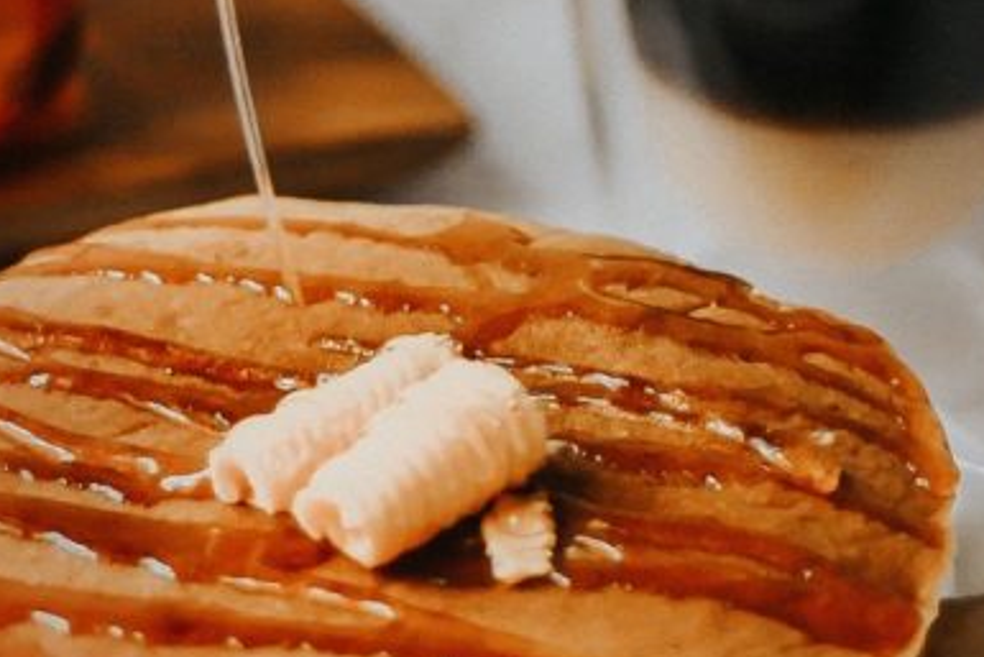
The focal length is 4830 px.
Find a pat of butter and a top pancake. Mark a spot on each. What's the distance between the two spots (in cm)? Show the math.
Pat of butter: at (428, 461), depth ~ 57.6 cm
Top pancake: at (254, 642), depth ~ 56.7 cm
Offset in the image plane ~ 2.9 cm
Depth offset = 57.6 - 56.7 = 0.9 cm
Total distance = sqrt(offset in the image plane**2 + depth offset**2) = sqrt(2.9**2 + 0.9**2) = 3.0 cm
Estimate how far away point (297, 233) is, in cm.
65.4
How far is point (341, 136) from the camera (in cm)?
77.7
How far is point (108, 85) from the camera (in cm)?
79.7
